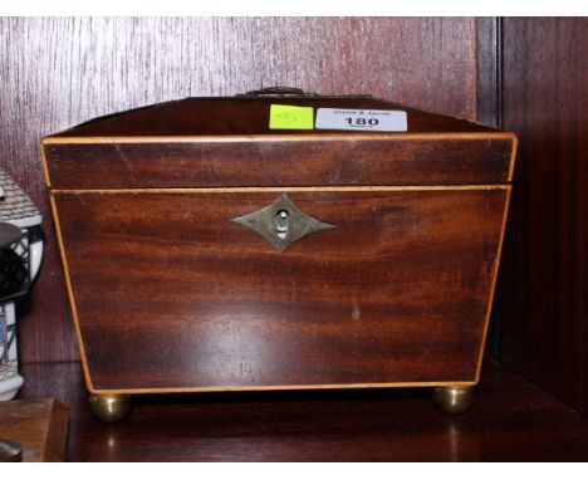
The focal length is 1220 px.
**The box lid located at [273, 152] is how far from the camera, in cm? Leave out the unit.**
59.6

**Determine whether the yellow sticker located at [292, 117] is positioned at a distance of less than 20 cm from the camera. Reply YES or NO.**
NO

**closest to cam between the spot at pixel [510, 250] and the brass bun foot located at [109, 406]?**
brass bun foot located at [109, 406]

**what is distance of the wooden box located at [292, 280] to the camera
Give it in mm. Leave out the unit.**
613

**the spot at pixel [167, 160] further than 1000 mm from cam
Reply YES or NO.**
NO

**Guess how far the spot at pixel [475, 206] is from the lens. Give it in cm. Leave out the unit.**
61.0

